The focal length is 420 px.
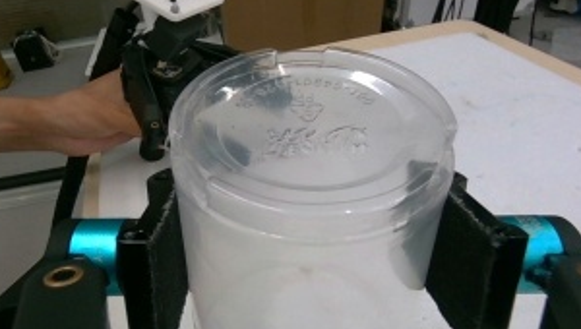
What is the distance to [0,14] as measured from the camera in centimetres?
190.5

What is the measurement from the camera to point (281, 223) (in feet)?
0.219

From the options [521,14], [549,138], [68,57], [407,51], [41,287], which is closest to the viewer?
[41,287]

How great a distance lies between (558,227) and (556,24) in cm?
276.5

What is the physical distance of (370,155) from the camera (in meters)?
0.076

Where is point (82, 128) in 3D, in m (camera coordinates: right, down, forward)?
(-0.168, -0.029, 0.326)

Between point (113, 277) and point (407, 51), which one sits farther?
point (407, 51)

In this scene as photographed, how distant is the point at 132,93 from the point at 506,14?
1.357 metres

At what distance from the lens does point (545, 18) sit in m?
2.440

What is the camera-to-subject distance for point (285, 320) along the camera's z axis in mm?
78

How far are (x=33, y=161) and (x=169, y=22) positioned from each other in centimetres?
125.7

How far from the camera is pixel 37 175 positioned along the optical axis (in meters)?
1.221

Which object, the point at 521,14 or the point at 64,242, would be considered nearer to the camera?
the point at 64,242

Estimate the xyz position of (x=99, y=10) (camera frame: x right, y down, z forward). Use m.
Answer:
(-0.987, -0.797, 2.117)

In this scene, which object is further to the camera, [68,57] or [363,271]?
[68,57]

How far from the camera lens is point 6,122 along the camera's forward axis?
0.322 m

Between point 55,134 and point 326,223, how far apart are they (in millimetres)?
332

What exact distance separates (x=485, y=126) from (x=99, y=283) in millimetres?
420

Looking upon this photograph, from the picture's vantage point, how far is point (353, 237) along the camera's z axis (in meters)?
0.069

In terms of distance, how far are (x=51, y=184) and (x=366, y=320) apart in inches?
53.68

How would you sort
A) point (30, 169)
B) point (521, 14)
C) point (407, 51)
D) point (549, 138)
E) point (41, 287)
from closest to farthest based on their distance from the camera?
1. point (41, 287)
2. point (549, 138)
3. point (407, 51)
4. point (30, 169)
5. point (521, 14)

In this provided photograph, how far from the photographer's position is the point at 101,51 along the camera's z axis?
339 mm

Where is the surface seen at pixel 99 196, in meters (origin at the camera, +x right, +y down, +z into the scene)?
(-0.167, 0.028, 0.355)
